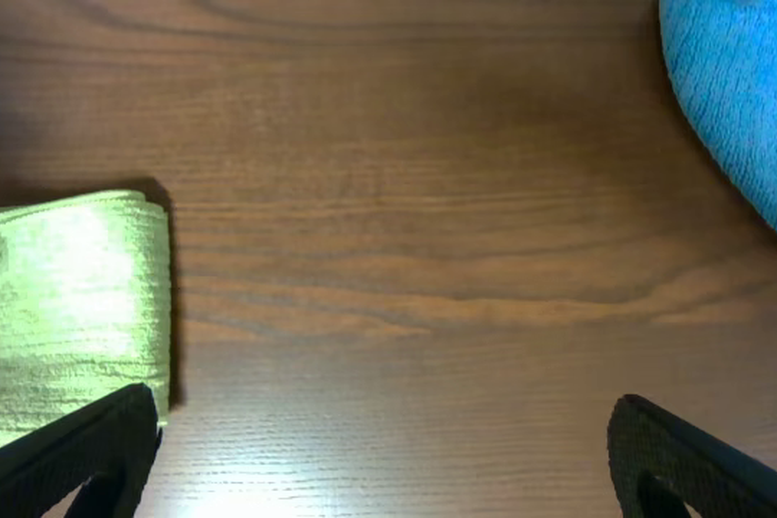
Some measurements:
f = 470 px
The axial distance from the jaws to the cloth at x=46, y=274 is 0.181 metres.
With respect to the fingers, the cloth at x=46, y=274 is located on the left.
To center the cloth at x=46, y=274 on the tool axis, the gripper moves 0.206 metres to the left and 0.057 metres down.
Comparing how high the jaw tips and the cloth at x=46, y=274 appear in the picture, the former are lower.
